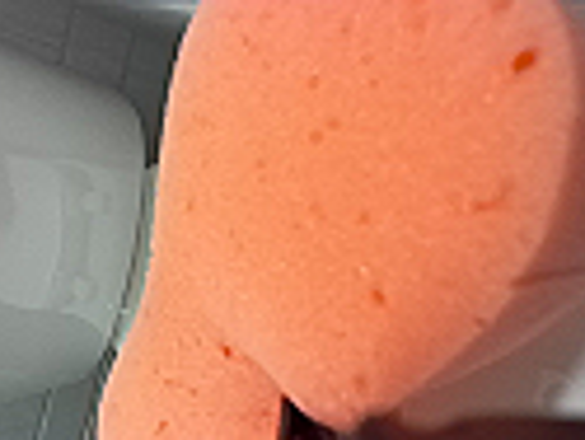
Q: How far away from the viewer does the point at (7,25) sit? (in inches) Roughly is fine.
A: 16 inches
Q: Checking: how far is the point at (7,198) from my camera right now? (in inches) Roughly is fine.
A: 12 inches
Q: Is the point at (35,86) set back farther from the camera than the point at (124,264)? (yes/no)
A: no
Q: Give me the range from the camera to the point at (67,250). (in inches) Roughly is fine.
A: 14 inches
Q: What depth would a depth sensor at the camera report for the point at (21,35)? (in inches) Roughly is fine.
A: 16 inches
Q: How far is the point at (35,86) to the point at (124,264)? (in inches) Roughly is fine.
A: 7 inches
